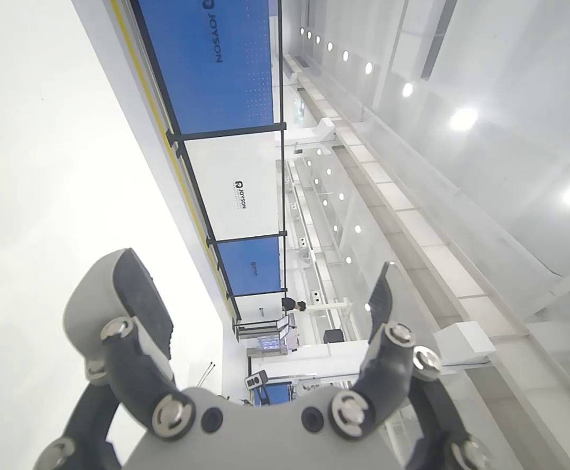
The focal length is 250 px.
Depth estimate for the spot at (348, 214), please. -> I'd say 643 cm.
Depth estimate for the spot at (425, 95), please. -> I'd say 521 cm.
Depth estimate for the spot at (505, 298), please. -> I'd say 361 cm.
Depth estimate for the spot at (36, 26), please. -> I'd say 21 cm.
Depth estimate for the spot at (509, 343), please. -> I'd say 327 cm.
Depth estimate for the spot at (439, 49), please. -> I'd say 496 cm.
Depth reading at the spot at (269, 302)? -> Its depth is about 376 cm.
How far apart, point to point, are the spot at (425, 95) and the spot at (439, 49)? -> About 78 cm, straight-line.
